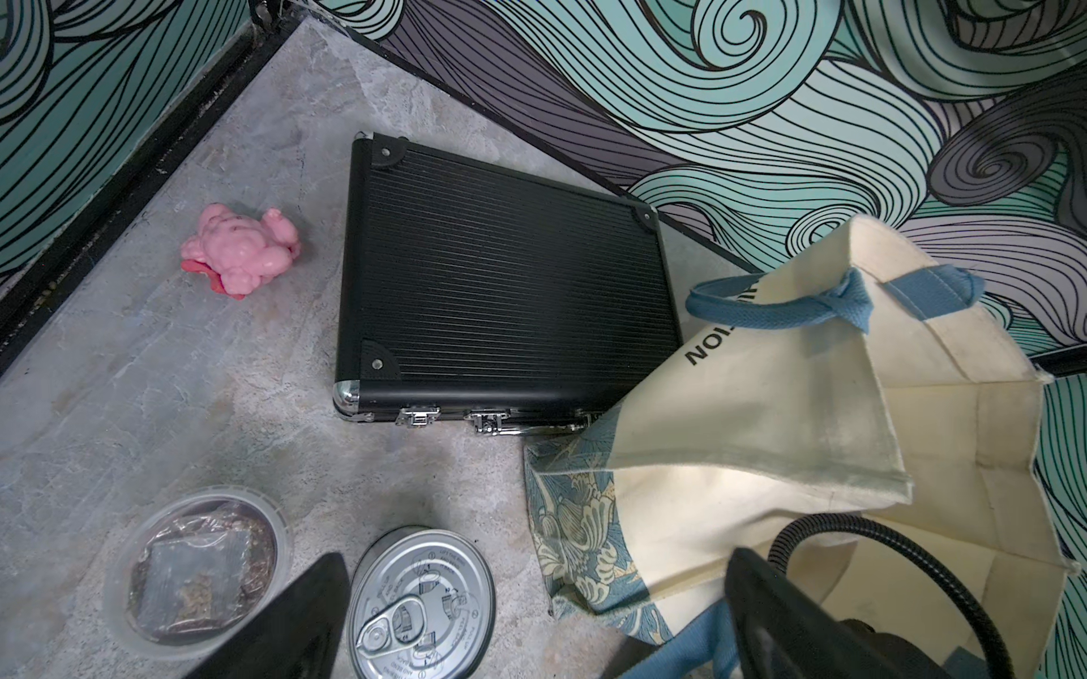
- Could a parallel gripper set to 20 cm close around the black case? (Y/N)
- N
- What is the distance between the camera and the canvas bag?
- 19.0 cm, roughly.
